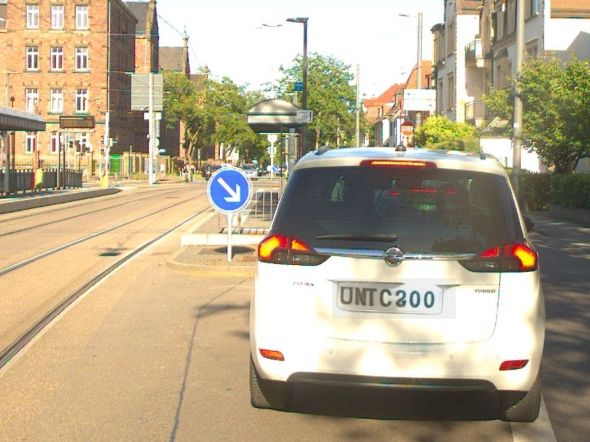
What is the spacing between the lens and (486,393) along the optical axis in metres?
6.56

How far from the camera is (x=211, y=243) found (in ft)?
58.5

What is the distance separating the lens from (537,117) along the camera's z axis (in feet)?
113

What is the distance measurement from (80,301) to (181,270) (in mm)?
2948

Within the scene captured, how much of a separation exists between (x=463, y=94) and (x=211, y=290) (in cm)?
5542

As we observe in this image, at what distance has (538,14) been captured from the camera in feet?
164

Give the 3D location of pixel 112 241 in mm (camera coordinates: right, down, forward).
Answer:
(-3656, 375, 20999)

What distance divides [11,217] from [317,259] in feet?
83.0

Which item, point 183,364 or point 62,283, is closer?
point 183,364

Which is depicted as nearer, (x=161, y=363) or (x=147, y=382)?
(x=147, y=382)

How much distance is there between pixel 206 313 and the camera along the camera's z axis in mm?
10785

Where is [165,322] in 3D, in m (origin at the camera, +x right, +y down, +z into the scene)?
(-1.26, 0.94, 10.19)

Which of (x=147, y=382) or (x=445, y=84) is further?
(x=445, y=84)

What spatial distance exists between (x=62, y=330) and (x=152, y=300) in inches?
88.3

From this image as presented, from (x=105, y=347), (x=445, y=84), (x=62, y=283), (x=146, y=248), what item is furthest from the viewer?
(x=445, y=84)

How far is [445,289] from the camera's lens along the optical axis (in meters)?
5.86

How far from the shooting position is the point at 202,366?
7950 mm

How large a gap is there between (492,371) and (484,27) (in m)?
61.8

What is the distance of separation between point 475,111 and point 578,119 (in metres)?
37.2

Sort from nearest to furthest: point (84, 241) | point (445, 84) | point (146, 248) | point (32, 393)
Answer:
1. point (32, 393)
2. point (146, 248)
3. point (84, 241)
4. point (445, 84)

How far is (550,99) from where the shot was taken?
111 ft

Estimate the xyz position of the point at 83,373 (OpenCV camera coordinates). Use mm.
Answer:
(-1568, 1076, 7842)

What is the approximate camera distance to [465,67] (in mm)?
66183
